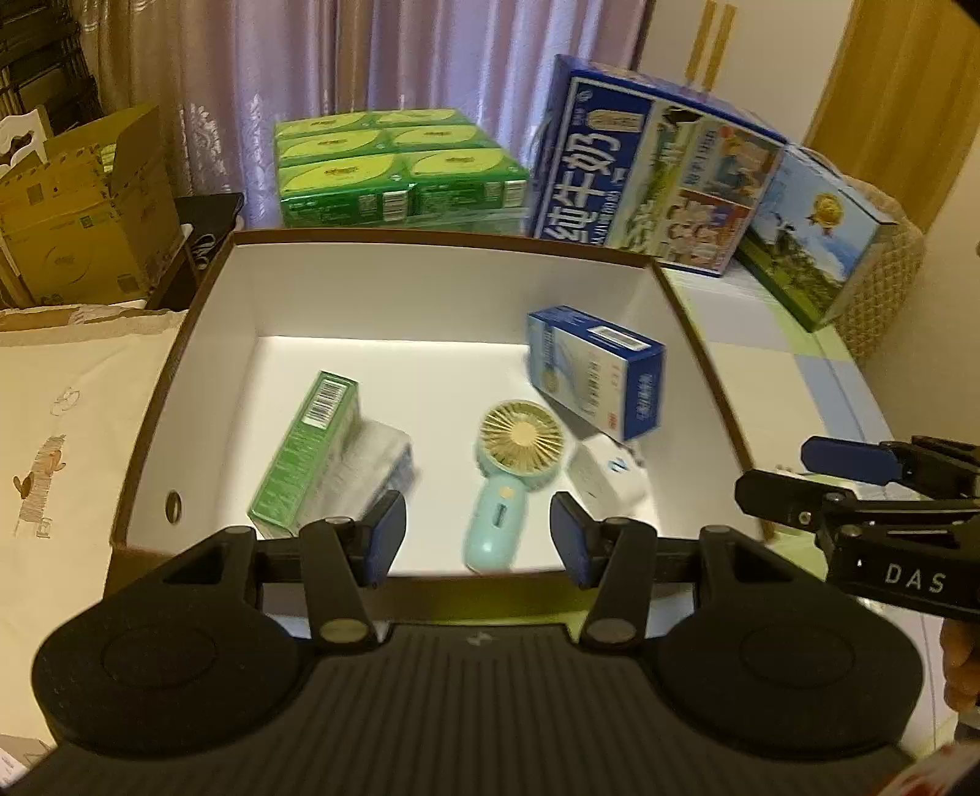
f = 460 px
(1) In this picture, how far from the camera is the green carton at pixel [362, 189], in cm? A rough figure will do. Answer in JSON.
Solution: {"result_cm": 40}
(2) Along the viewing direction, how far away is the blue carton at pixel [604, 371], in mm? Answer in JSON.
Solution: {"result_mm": 299}
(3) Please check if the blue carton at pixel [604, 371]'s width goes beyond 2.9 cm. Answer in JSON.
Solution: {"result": true}
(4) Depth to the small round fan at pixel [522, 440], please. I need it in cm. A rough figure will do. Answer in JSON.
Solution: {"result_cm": 32}
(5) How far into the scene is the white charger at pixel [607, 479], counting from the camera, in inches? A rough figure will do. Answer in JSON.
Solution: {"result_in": 12}
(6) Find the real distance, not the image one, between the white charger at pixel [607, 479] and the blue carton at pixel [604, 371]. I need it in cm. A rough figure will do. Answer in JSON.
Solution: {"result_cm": 7}
